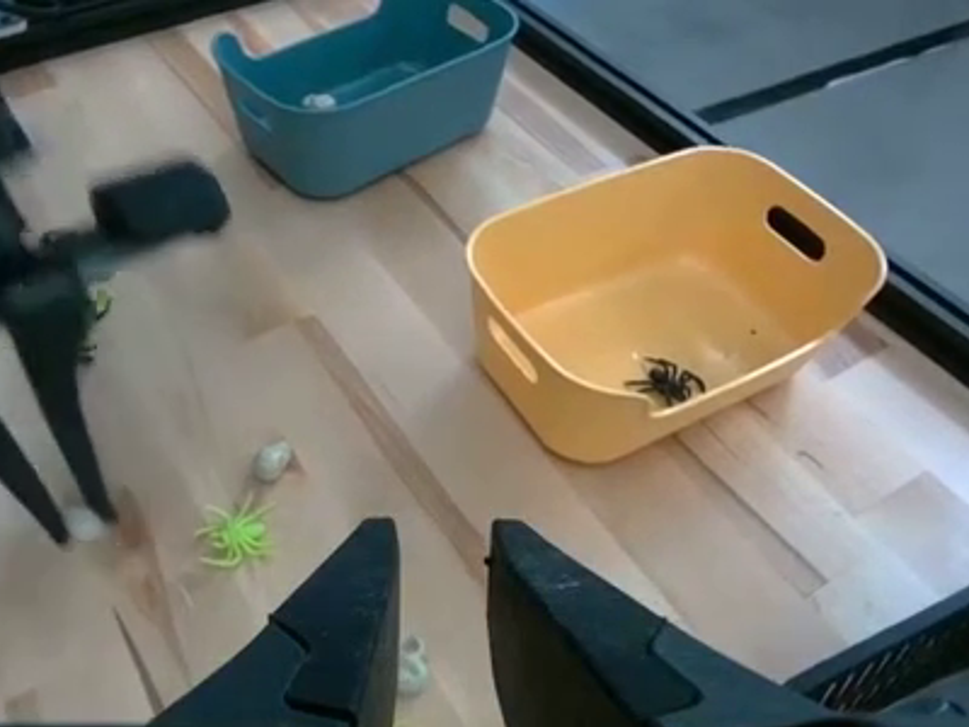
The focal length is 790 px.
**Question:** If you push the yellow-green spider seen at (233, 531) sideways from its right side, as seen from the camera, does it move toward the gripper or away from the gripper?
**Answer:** away from the gripper

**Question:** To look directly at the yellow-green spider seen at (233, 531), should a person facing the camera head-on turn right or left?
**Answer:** right

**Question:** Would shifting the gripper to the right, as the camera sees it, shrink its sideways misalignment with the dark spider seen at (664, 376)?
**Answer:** yes

